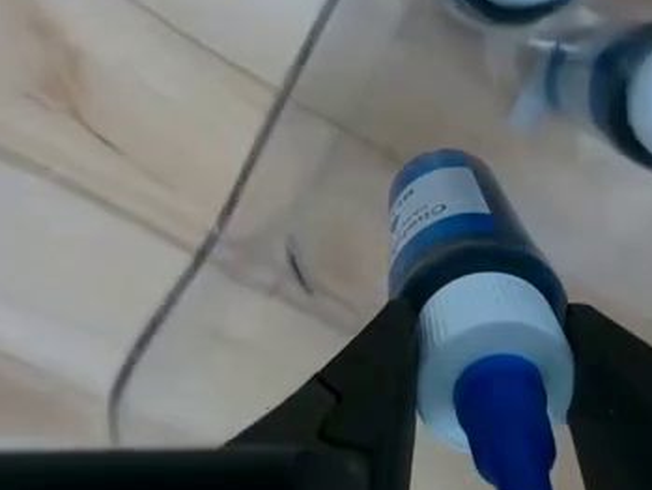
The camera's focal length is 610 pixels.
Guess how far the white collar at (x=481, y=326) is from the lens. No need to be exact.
About 89 millimeters.

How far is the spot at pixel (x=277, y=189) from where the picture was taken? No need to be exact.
About 232 millimeters.

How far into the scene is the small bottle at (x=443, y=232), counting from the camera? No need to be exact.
About 113 millimeters.

